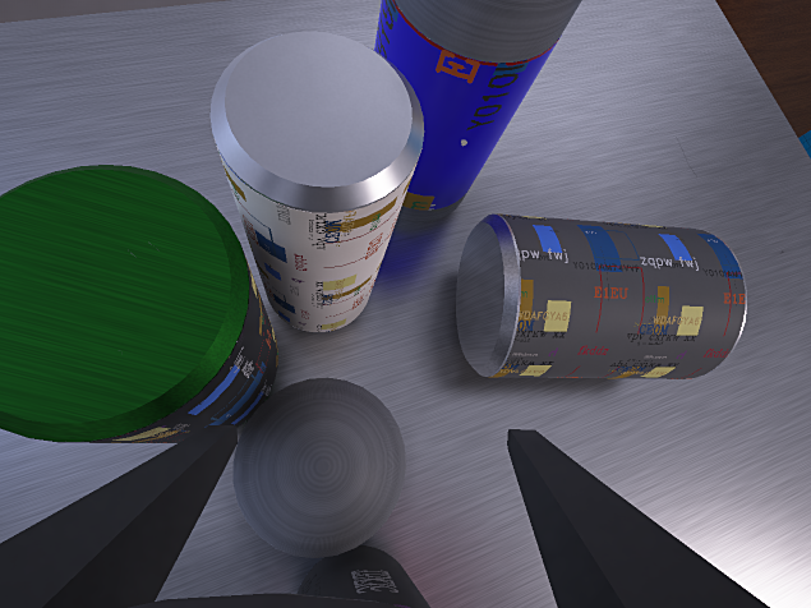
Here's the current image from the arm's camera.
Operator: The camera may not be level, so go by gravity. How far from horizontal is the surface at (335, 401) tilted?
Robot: 42°
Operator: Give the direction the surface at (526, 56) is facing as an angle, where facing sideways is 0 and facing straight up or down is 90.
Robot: 0°
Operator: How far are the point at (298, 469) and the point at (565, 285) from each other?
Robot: 11.9cm
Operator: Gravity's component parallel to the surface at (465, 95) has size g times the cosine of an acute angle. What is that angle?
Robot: 0°
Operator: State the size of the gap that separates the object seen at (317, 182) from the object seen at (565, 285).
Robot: 4.5cm
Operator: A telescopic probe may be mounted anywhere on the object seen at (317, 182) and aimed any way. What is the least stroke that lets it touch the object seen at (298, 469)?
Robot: 2.7cm
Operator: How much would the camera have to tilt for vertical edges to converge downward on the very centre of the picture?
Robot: 20°
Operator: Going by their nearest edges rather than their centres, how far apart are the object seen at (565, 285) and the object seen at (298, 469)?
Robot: 4.5cm
